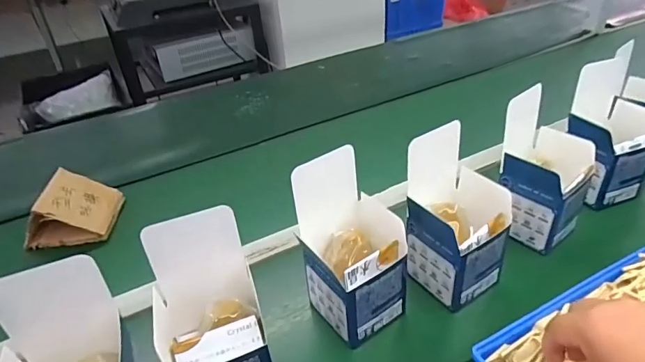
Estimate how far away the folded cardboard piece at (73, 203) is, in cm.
64.7
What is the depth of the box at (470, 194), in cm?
48.3
